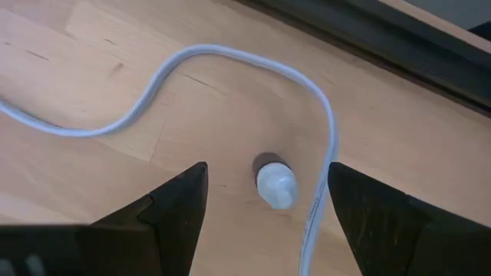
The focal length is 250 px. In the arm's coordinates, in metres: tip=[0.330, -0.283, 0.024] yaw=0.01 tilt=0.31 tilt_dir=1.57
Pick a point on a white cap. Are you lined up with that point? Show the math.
White cap: at (277, 182)
Where the gripper would land: (269, 178)
Offset right in the picture ≈ 0.003 m
Offset up in the picture ≈ -0.002 m
Picture right, in the arm's axes = (cos(yaw), sin(yaw)) = (cos(0.01), sin(0.01)) = (1.000, 0.010)
Picture up, in the arm's axes = (-sin(yaw), cos(yaw)) = (-0.010, 1.000)
Move = offset right × picture right + offset up × picture up = 0.003 × (1.000, 0.010) + (-0.002) × (-0.010, 1.000) = (0.003, -0.002) m
Target = tip + move = (0.330, -0.283) + (0.003, -0.002) = (0.333, -0.285) m
Distance to move = √(0.003² + (-0.002)²) = 0.004 m
Lined up (within 0.02 m)? 0.004 < 0.02, so yes
